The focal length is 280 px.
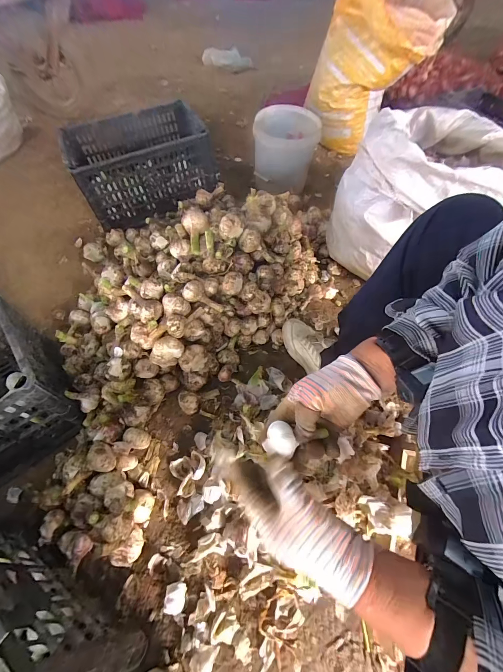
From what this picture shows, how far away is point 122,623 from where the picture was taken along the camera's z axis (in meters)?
0.453

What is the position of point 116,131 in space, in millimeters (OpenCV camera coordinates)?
(-539, -813, 1102)

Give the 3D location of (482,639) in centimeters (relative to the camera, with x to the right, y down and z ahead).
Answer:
(17.2, 22.5, 20.5)

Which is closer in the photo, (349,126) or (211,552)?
(211,552)

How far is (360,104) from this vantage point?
1.248 meters

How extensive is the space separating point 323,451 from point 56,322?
875mm

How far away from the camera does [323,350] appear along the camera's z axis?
2.100 ft

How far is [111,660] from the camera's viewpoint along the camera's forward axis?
35.8 centimetres

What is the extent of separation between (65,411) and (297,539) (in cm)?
53.0

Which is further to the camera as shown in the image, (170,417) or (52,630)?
(170,417)

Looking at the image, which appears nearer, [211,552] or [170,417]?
[211,552]

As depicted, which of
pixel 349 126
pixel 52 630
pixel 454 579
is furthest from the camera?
pixel 349 126

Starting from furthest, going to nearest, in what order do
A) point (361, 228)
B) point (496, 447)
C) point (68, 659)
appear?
point (361, 228) → point (68, 659) → point (496, 447)

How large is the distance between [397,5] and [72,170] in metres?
1.312

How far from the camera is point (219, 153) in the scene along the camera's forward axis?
150.7 cm

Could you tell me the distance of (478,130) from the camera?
701mm

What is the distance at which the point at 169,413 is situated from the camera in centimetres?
66.8

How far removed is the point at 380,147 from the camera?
59.5cm

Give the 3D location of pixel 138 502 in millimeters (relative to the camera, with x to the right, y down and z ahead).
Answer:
(-216, 319, 529)

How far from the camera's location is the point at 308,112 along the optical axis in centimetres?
122.1

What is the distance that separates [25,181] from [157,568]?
5.233 feet

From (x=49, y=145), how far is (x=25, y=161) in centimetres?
13.3

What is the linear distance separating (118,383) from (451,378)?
591 mm
